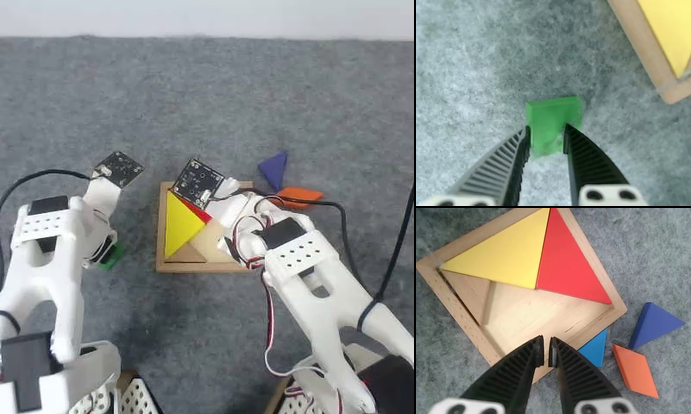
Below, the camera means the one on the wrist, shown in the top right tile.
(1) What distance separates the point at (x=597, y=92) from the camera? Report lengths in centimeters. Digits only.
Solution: 12.5
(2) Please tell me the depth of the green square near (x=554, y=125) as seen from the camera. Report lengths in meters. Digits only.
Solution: 0.127
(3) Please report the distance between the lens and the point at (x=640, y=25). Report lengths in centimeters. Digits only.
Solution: 10.3
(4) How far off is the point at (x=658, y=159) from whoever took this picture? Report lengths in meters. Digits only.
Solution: 0.138
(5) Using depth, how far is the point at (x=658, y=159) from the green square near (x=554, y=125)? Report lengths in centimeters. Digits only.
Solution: 7.7
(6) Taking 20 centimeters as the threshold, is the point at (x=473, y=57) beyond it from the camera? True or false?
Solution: false
